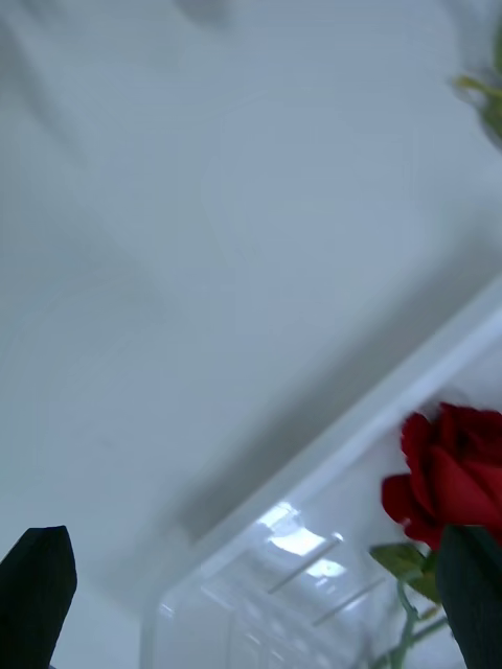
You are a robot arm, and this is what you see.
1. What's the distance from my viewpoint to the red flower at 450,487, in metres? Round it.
Looks like 0.20 m.
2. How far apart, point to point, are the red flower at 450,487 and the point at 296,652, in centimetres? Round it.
My estimate is 22 cm.
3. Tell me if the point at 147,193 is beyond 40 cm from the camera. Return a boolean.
False
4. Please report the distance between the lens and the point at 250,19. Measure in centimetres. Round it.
It's about 20 cm away.
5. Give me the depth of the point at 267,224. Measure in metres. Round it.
0.23 m.
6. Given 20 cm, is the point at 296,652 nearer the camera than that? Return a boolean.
False
